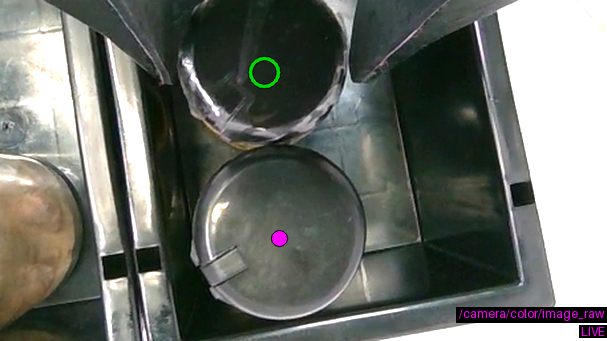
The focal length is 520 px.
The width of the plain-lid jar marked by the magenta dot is 4 cm.
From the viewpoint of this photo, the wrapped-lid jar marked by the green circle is 12 cm away.
